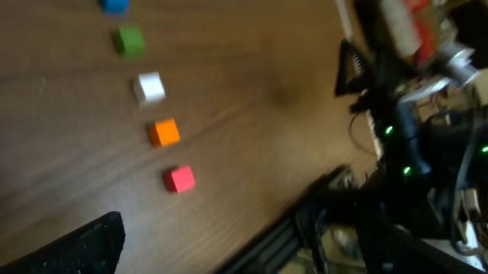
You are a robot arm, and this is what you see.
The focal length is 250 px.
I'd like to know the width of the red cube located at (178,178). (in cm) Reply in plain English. Around 3.6 cm, I'd say.
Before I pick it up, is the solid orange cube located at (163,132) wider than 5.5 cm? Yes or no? no
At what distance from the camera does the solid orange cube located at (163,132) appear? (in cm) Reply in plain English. Estimated at 31.5 cm.
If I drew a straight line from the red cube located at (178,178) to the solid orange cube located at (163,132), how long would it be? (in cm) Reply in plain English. Approximately 6.2 cm.
